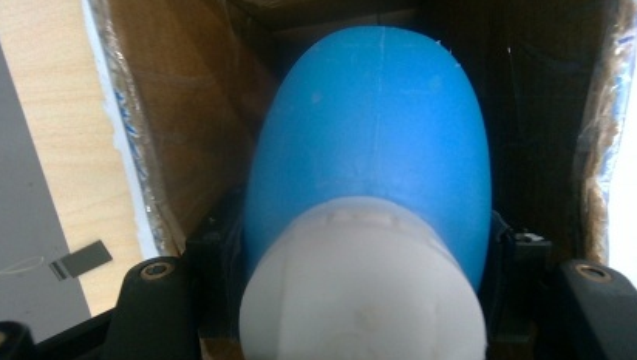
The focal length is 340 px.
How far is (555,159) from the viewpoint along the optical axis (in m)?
0.080

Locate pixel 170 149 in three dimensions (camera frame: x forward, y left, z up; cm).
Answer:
(8.5, 3.7, 0.8)

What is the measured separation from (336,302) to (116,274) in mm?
308

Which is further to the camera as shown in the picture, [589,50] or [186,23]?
[186,23]

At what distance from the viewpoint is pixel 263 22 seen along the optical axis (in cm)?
17.8

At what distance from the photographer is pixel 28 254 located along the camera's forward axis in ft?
3.318

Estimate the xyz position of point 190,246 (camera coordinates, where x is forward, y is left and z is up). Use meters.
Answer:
(0.070, 0.027, -0.014)

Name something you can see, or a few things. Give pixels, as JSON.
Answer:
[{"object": "matte white cap", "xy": [367, 206]}]

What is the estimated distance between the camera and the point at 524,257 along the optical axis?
71 mm

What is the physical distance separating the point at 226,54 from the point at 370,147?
0.081m

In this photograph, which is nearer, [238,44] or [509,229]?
[509,229]

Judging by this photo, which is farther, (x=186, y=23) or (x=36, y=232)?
(x=36, y=232)

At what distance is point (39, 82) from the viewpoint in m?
0.259

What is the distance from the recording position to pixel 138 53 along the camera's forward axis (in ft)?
0.248

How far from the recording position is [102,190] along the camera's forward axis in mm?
276

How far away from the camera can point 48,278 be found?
1027mm
